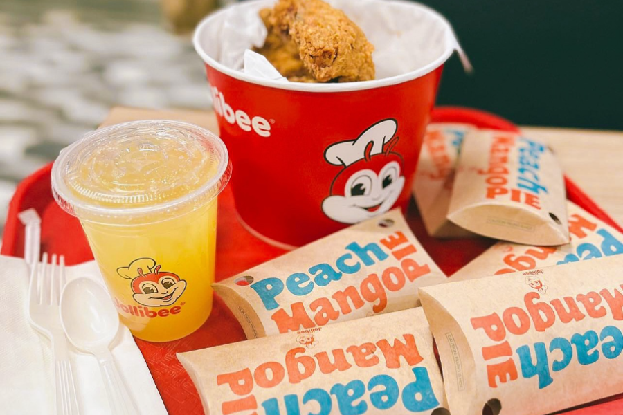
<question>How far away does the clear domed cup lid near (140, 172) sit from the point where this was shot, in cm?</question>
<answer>The clear domed cup lid near (140, 172) sits about 35.7 centimetres away.</answer>
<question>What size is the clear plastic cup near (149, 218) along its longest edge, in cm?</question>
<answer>I make the clear plastic cup near (149, 218) about 11.8 centimetres.</answer>
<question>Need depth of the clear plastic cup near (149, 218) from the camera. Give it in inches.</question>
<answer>Around 13.4 inches.</answer>
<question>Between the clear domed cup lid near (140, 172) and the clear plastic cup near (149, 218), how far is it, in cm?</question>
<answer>approx 3.0 centimetres</answer>
